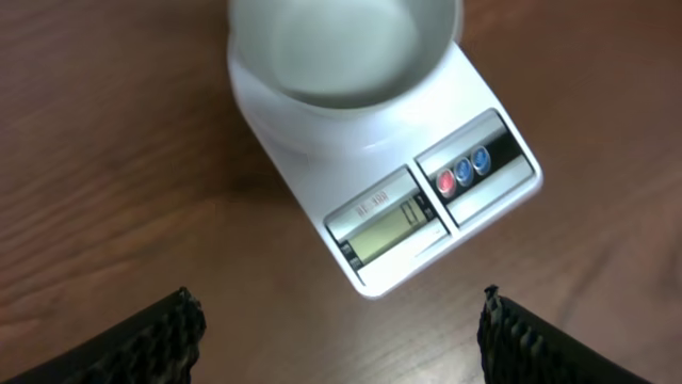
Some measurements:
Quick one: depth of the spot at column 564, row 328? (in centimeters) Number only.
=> 23.7
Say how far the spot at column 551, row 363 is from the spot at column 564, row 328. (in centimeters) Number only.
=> 21.1
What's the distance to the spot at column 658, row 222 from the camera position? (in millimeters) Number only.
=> 247
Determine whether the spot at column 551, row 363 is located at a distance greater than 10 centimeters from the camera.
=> nope
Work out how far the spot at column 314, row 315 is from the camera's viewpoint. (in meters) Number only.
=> 0.239
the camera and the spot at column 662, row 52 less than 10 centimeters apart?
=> nope
